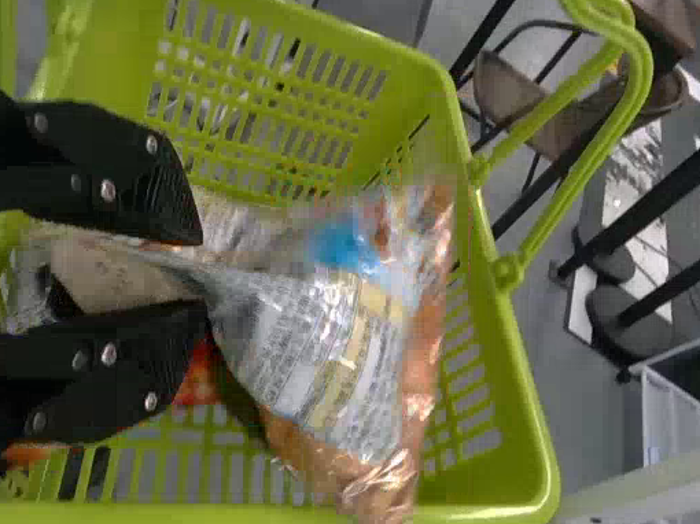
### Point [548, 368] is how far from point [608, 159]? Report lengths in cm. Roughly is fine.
161 cm

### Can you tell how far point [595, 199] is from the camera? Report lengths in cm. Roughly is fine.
251 cm

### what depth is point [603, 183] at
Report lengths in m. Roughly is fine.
2.64 m

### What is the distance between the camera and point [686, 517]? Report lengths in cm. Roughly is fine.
149 cm

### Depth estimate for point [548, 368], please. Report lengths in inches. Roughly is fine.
69 in

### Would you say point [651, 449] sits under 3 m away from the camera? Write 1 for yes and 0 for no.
1

